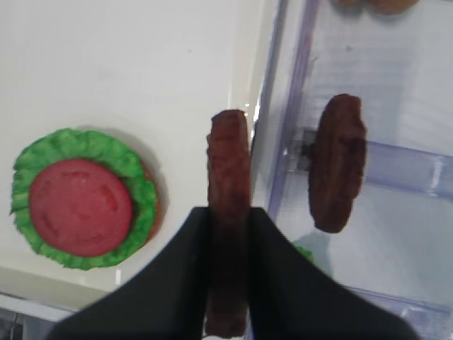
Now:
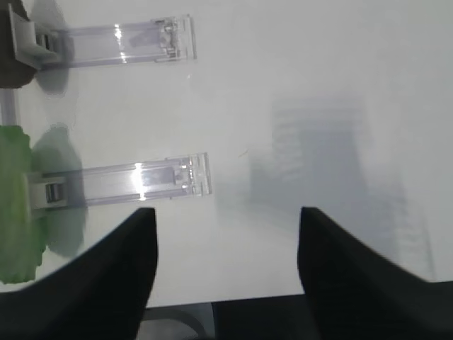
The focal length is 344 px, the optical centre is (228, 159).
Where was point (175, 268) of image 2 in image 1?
out of view
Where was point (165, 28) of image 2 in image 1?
out of view
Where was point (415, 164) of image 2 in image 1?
out of view
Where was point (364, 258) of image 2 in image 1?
on the gripper
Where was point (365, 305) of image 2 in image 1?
on the gripper
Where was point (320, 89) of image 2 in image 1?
out of view
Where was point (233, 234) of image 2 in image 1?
out of view
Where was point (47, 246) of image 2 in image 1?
out of view
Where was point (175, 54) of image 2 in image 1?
out of view
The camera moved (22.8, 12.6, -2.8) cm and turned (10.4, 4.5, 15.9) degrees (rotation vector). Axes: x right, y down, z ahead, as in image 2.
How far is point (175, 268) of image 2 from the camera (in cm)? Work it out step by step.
Same point in image 1: out of view, so can't triangulate
Depth ≈ 31.2 cm
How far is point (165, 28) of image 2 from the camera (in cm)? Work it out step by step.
Same point in image 1: out of view, so can't triangulate
Depth ≈ 31.1 cm
